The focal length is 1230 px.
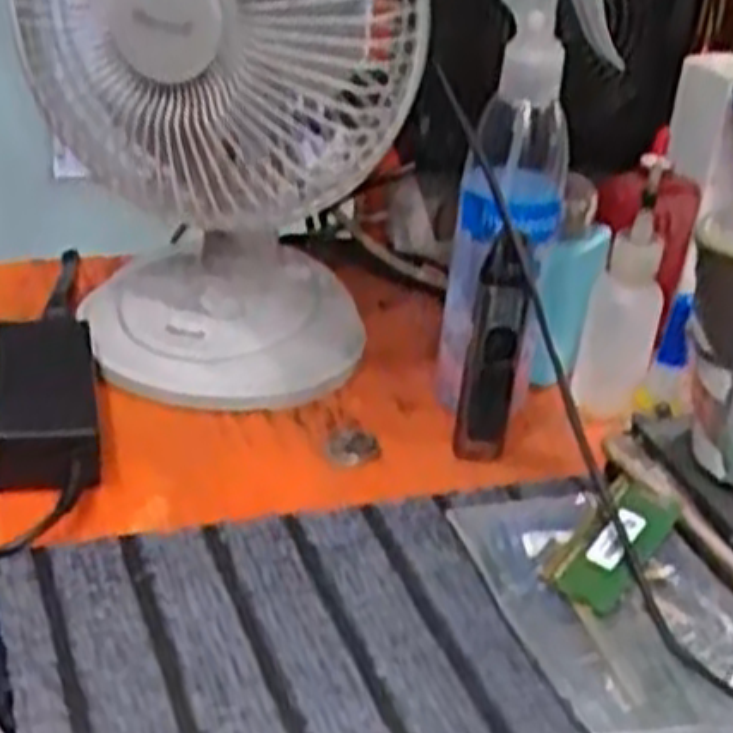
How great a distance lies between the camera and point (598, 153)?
0.75m

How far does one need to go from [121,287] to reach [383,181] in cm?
17.9

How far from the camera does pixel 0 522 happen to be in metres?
0.55

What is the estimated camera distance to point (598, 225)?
0.66 metres

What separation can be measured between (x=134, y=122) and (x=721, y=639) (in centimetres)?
38.9

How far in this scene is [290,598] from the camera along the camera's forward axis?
490mm

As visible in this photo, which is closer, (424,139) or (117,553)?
(117,553)

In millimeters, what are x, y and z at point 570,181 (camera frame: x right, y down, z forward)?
(104, -94, 638)

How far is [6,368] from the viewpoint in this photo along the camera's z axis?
1.993ft

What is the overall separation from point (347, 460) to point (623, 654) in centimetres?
18.6

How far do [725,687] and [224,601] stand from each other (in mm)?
191

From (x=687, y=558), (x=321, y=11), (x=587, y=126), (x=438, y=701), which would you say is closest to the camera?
(x=438, y=701)

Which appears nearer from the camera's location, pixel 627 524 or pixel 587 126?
pixel 627 524

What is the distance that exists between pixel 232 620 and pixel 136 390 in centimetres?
19.2

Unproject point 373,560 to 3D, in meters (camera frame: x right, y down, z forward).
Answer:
(0.003, 0.082, 0.516)

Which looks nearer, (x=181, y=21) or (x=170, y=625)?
(x=170, y=625)

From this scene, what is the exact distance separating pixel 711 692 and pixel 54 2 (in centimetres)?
46.0

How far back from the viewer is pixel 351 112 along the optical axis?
586mm

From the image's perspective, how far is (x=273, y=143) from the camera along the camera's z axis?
2.037 feet

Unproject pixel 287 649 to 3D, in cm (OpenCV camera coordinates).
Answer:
(-3.0, 10.7, 45.9)

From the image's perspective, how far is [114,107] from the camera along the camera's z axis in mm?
646

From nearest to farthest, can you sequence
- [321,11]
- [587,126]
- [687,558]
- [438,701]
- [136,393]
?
[438,701], [687,558], [321,11], [136,393], [587,126]

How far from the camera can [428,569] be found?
0.52m
